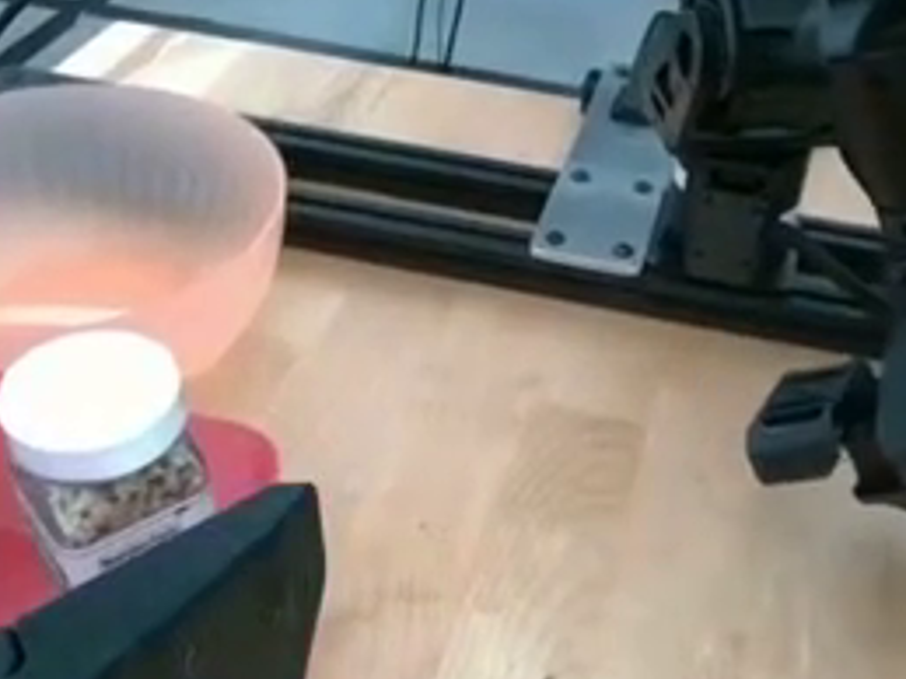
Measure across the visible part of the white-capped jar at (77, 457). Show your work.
Physical size ≈ 4.3 cm
Opposite edges: (14, 476), (188, 425)
Size in pixels = √((188 - 14)² + (476 - 425)²) = 181 px
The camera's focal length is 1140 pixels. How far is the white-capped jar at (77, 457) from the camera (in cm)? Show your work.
Distance from the camera = focal length × physical size / size in pixels = 1140 × 4.3 / 181 = 27.1 cm
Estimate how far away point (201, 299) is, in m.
0.395
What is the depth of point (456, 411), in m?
0.445
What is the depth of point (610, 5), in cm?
269.6
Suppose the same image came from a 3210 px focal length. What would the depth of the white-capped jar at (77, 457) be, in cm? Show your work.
Distance from the camera = focal length × physical size / size in pixels = 3210 × 4.3 / 181 = 76.3 cm
